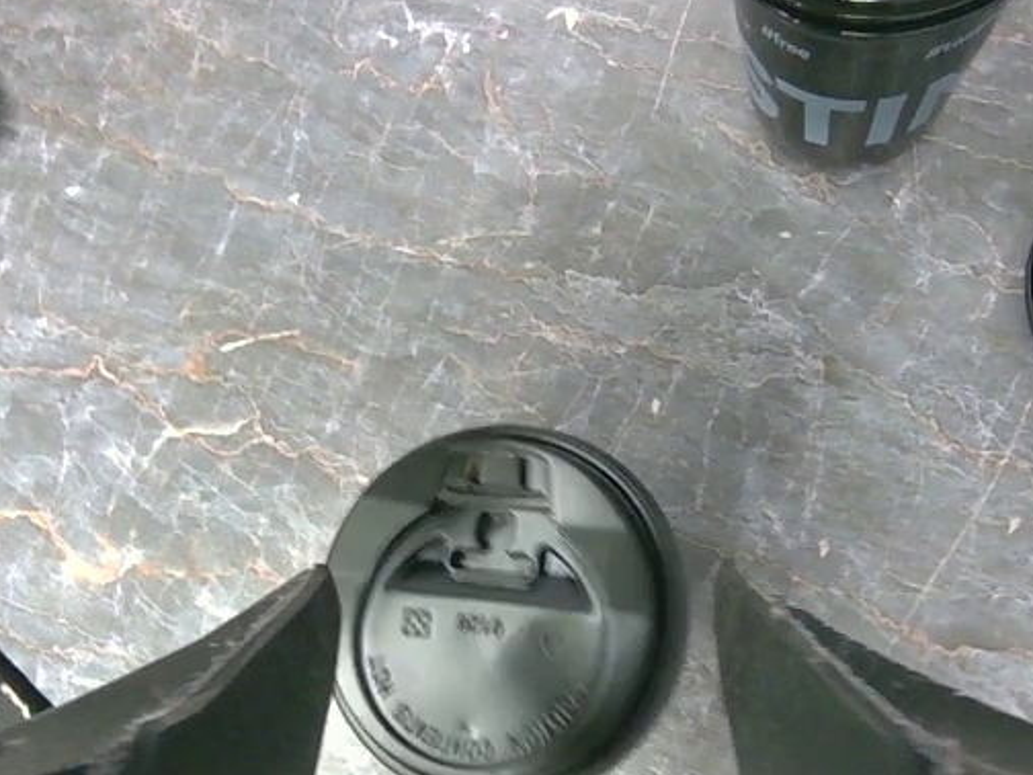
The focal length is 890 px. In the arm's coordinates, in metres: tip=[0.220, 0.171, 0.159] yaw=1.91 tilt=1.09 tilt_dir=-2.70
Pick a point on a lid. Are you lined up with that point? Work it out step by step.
Lid: at (505, 554)
Going straight down, the gripper lands at: (580, 607)
Offset right in the image ≈ -0.017 m
Offset up in the image ≈ 0.012 m
Image right, in the arm's axes = (cos(yaw), sin(yaw)) = (cos(1.91), sin(1.91)) = (-0.333, 0.943)
Image up, in the arm's axes = (-sin(yaw), cos(yaw)) = (-0.943, -0.333)
Move = offset right × image right + offset up × image up = -0.017 × (-0.333, 0.943) + 0.012 × (-0.943, -0.333) = (-0.006, -0.020) m
Goal = tip + move = (0.220, 0.171) + (-0.006, -0.020) = (0.214, 0.151) m
Distance to move = √((-0.006)² + (-0.020)²) = 0.021 m
Lined up (within 0.02 m)? 0.021 ≥ 0.02, so no
